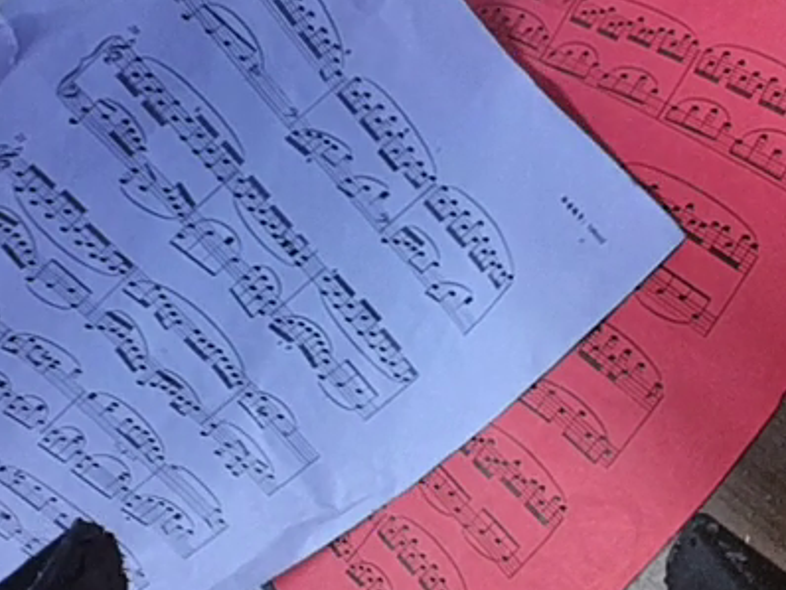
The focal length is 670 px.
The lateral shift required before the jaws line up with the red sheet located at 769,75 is 11.2 centimetres right.
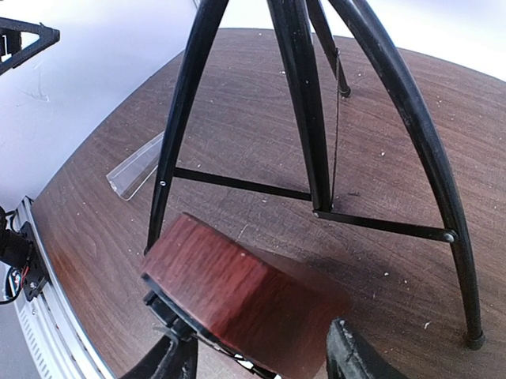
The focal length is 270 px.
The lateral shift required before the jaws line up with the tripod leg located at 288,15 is 1.4 centimetres right.
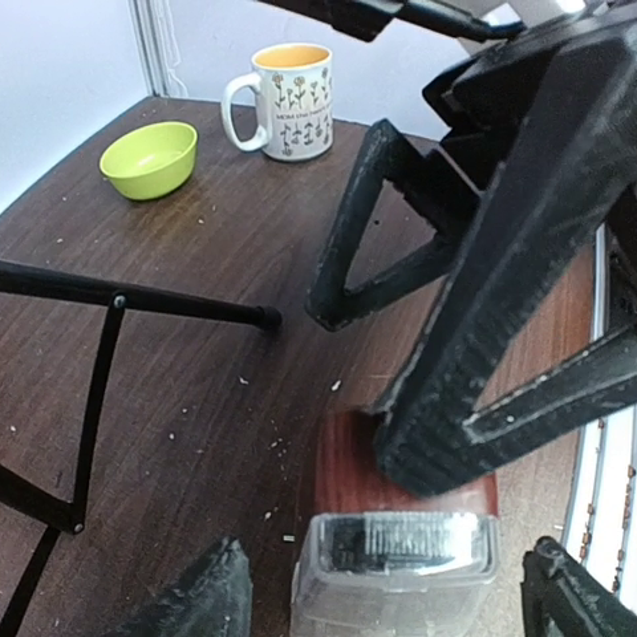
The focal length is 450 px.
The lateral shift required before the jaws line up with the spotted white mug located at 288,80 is 9.9 centimetres left.
